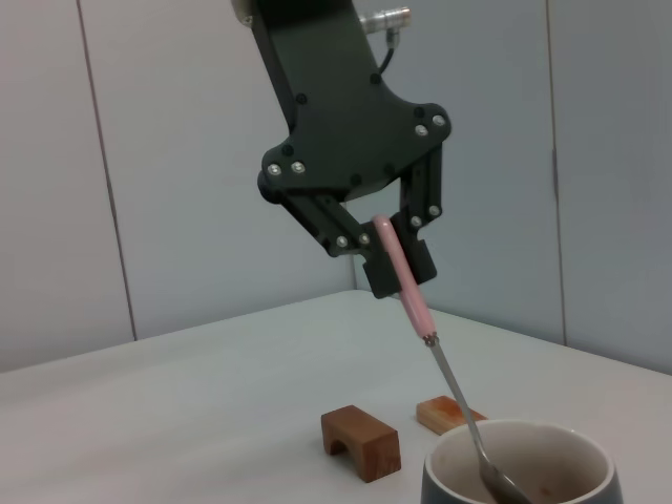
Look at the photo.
[INFO] the cup at column 558, row 462 camera distance (centimeters): 29.1
[INFO] farther from camera (point column 166, row 364 vs point column 26, row 463): point column 166, row 364
[INFO] lens-to-point column 160, row 343 distance (centimeters): 80.1
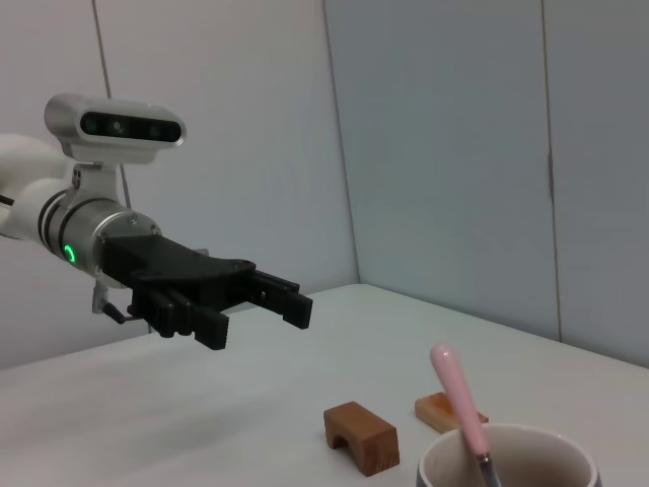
[INFO] point column 166, row 257 camera distance (centimeters): 41.2
[INFO] farther from camera (point column 215, row 299 vs the cup at column 512, row 462): point column 215, row 299
[INFO] lens-to-spoon at column 456, row 396 distance (centimeters): 31.4
